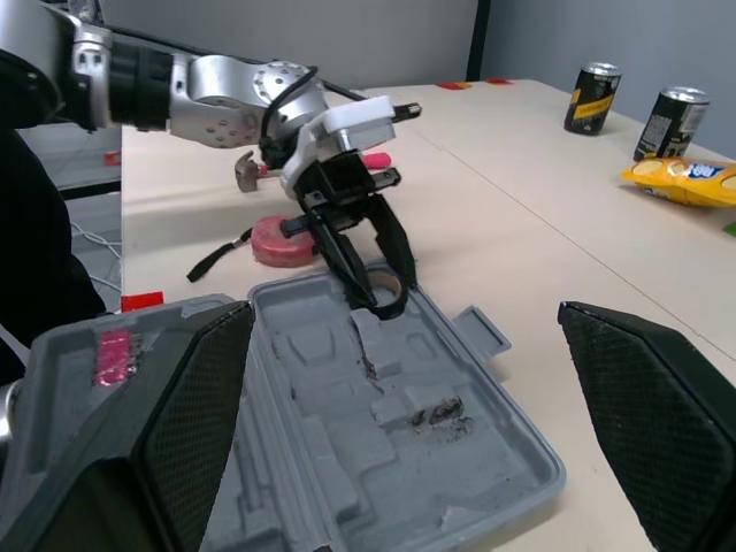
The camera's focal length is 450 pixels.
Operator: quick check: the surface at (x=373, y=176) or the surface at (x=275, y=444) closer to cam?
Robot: The surface at (x=275, y=444)
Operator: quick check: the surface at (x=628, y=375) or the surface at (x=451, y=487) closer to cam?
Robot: The surface at (x=628, y=375)
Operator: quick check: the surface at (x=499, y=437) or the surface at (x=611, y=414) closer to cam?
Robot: The surface at (x=611, y=414)
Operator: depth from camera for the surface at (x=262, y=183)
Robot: Around 479mm
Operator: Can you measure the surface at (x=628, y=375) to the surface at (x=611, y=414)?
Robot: Around 10mm
